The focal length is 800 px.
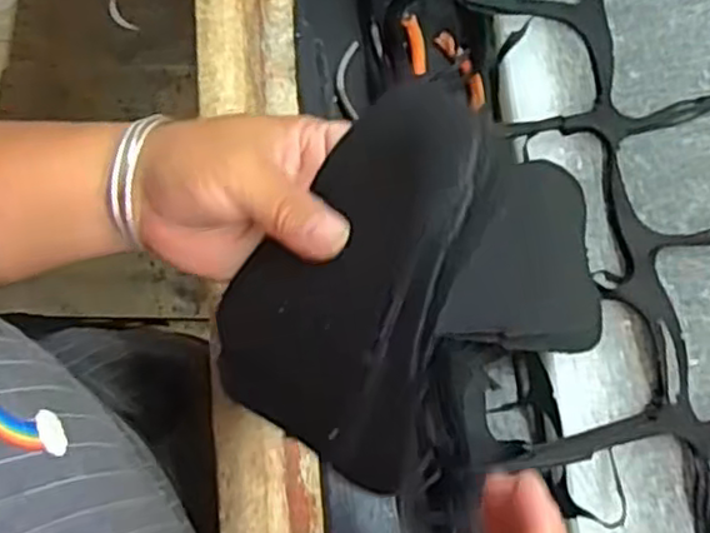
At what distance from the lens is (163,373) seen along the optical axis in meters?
0.622

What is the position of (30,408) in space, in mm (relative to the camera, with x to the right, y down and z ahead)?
(-111, 48, 269)

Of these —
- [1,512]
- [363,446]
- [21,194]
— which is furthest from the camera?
[21,194]

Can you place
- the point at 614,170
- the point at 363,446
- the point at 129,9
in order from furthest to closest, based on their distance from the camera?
the point at 129,9 > the point at 614,170 > the point at 363,446

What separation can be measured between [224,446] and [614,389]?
0.232m

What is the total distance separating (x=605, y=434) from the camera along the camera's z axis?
46.7cm

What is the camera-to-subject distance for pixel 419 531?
1.533 ft

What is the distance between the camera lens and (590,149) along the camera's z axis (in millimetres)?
527

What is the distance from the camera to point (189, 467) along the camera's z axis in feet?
1.756

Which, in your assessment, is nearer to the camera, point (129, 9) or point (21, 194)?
point (21, 194)

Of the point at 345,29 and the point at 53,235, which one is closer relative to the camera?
the point at 53,235

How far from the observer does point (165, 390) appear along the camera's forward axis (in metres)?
0.606

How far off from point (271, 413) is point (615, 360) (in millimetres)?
242

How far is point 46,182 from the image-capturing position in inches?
14.06

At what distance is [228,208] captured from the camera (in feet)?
1.119

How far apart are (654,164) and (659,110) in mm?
39

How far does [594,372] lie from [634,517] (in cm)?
8.4

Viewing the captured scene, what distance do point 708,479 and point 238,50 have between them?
388 mm

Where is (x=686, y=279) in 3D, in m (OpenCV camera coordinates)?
(0.206, 0.008, 0.503)

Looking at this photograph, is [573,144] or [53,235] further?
[573,144]

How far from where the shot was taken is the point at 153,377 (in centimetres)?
61.3

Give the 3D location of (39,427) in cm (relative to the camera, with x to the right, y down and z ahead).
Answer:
(-10.7, 5.4, 26.7)

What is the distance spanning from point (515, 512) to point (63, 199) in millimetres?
236
